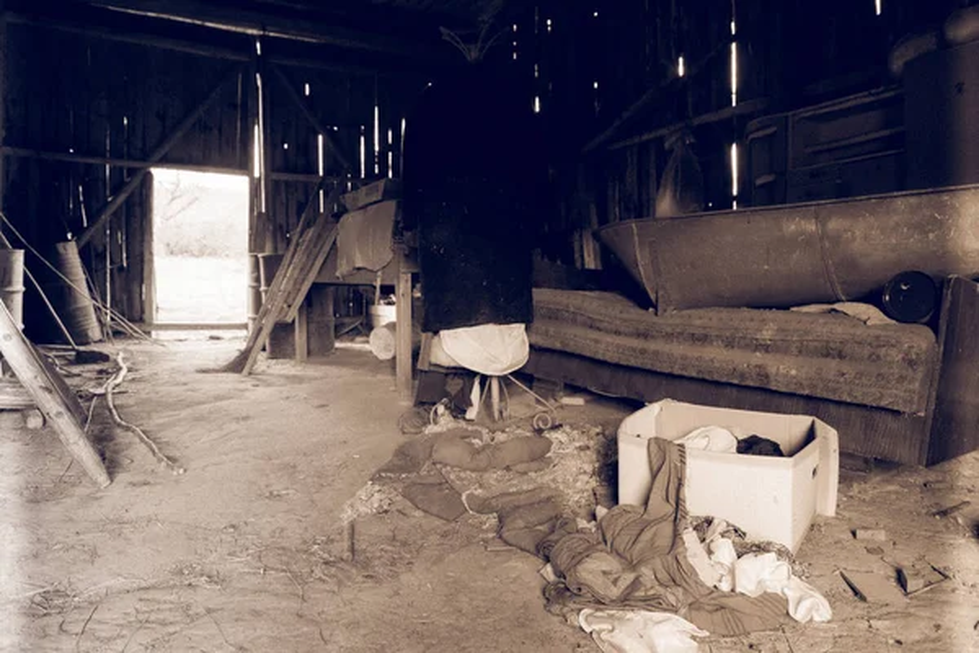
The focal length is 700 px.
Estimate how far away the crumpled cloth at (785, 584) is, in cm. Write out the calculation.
Opposite edges: (735, 563), (832, 611)
Actual size ≈ 35.6 cm
Size in the image = √((832 − 735)² + (611 − 563)²) = 108 px
Depth = focal length × actual size / size in the image = 700 × 35.6 / 108 = 230.7 cm
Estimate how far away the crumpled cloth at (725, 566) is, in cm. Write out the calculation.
Opposite edges: (718, 536), (730, 591)
Actual size ≈ 19.1 cm
Size in the image = √((730 − 718)² + (591 − 536)²) = 56 px
Depth = focal length × actual size / size in the image = 700 × 19.1 / 56 = 238.8 cm
